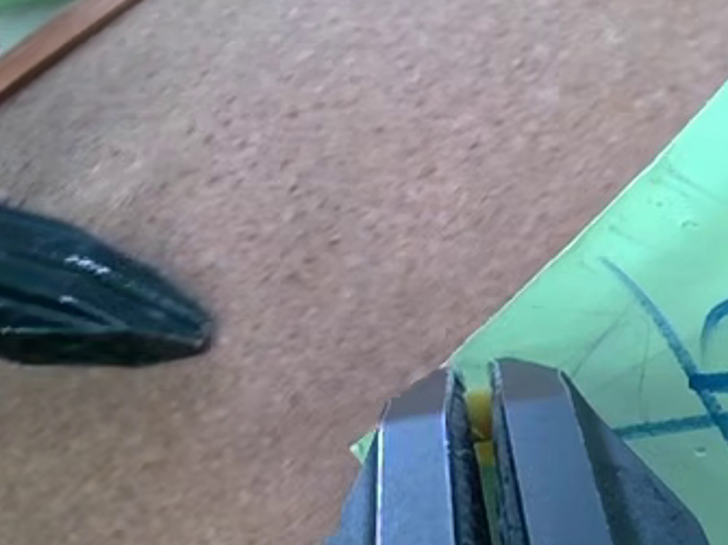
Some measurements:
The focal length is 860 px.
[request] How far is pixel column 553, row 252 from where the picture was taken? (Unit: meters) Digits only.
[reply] 0.20
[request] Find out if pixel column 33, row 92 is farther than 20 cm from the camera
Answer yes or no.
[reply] yes
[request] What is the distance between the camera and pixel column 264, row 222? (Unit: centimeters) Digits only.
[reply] 22
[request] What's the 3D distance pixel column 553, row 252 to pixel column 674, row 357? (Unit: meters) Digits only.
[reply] 0.05
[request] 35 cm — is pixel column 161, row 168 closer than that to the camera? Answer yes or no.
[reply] yes
